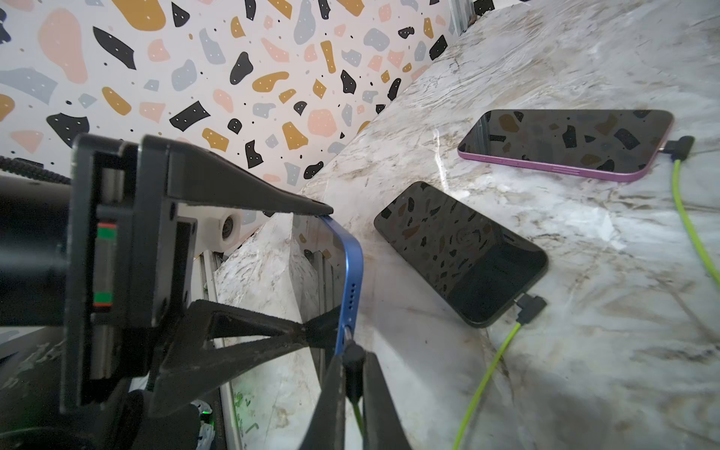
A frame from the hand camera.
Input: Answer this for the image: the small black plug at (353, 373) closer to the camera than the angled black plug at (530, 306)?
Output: yes
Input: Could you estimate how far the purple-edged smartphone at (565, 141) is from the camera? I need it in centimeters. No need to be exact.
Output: about 22cm
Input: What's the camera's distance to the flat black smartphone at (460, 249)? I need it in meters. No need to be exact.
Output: about 0.20m
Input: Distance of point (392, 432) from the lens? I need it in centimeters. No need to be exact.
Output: about 6cm
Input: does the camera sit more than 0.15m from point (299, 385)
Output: yes
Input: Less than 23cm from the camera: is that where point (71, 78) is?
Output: no
